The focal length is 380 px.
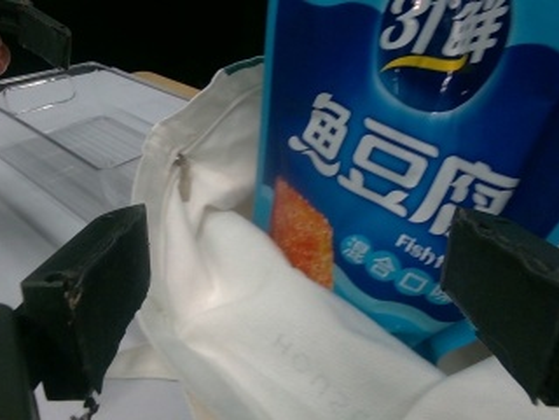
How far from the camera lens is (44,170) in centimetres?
36.1

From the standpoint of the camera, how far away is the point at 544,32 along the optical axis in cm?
13.6

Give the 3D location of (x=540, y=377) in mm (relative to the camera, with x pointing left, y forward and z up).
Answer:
(-46, 70, -30)

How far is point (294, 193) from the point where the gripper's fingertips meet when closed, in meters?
0.11

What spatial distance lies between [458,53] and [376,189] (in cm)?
6.6

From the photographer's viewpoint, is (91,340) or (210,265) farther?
(210,265)

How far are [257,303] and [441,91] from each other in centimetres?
12.7

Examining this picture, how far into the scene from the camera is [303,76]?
205 mm

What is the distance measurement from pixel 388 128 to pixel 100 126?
45.3 cm

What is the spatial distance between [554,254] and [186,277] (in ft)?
0.62

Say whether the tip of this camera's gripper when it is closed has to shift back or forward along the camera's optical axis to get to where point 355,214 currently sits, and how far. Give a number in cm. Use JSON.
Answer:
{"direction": "forward", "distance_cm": 7.8}

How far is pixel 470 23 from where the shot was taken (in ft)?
0.51

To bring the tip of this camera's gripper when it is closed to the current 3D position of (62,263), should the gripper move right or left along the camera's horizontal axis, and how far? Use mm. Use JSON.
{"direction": "left", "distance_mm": 41}

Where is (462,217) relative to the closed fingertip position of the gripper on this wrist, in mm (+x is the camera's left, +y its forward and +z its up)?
(-40, -22, 5)

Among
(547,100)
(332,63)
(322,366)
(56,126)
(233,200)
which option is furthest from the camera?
(56,126)

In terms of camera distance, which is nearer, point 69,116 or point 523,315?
point 523,315

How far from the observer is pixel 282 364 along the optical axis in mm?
173

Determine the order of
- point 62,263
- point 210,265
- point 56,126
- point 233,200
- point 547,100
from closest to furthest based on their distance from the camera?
point 62,263, point 547,100, point 210,265, point 233,200, point 56,126

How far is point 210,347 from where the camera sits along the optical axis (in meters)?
0.19

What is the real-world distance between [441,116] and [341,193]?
0.06 meters

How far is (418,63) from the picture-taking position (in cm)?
16.9

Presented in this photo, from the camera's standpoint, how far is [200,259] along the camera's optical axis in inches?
9.50

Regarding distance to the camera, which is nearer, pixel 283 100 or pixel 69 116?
pixel 283 100

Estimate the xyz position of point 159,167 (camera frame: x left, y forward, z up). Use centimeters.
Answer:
(8.4, 26.0, 3.0)

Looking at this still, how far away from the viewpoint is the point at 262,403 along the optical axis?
16.2cm

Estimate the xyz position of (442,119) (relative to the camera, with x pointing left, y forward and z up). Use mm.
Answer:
(-69, 166, 38)

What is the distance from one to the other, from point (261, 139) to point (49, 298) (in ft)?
0.65
